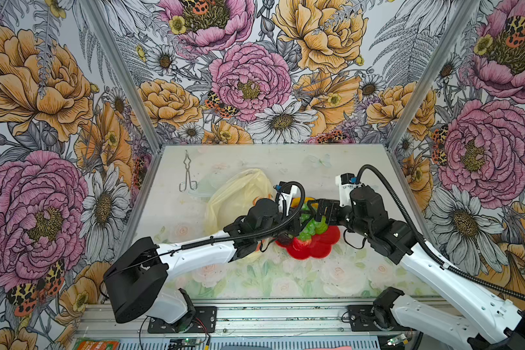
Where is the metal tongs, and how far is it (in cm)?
(187, 161), 117.9 cm
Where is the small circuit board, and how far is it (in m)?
(184, 342), 0.719 m
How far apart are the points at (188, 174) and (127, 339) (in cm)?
61.9
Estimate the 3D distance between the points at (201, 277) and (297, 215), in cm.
42.6
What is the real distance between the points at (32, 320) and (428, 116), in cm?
143.1
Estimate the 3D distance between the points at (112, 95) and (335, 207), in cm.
88.1
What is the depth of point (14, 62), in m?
0.555
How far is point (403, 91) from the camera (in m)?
1.061
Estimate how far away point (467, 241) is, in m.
0.818
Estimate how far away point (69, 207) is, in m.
0.713
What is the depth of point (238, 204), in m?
1.021
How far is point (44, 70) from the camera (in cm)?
63.4
